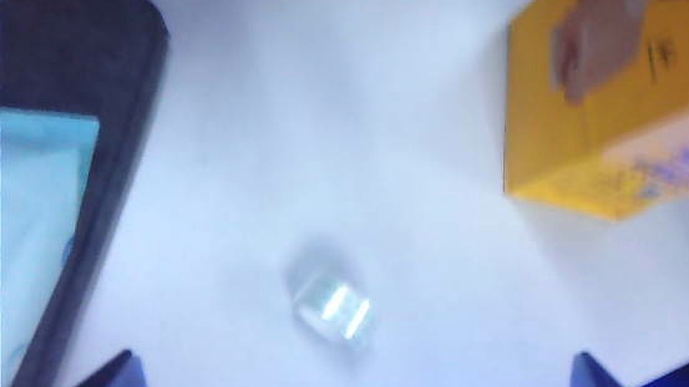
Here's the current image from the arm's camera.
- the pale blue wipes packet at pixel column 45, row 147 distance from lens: 25 centimeters
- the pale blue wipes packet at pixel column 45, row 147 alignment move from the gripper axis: left 15 centimeters, down 5 centimeters
